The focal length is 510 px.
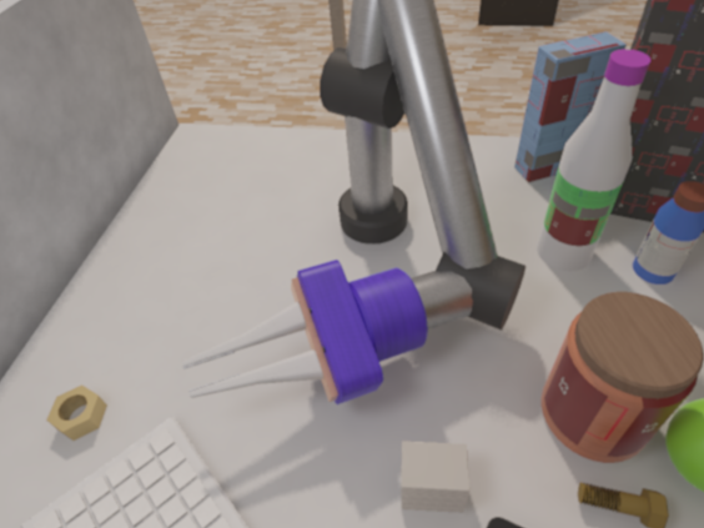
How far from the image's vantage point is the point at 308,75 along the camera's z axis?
2.233 metres

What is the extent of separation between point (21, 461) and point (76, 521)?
0.096m

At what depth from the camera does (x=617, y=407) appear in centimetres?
34.7

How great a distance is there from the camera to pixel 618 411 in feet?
1.147

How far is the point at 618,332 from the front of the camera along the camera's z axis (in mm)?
354

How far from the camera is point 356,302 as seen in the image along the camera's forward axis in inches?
16.43

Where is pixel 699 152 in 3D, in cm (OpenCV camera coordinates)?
(36.1, -11.5, 50.8)

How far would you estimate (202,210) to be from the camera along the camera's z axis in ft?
2.166

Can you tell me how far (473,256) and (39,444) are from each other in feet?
1.375

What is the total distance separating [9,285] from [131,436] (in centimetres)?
20.9

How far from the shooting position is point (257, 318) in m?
0.539

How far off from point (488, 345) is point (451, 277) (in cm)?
9.9

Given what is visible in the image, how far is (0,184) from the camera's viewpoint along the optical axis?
50.2 centimetres

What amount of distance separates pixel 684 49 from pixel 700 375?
300 mm

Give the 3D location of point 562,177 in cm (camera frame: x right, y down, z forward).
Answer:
(20.5, -8.4, 48.3)

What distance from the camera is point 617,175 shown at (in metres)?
0.452

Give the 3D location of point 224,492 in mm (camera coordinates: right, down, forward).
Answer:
(-101, 181, 413)
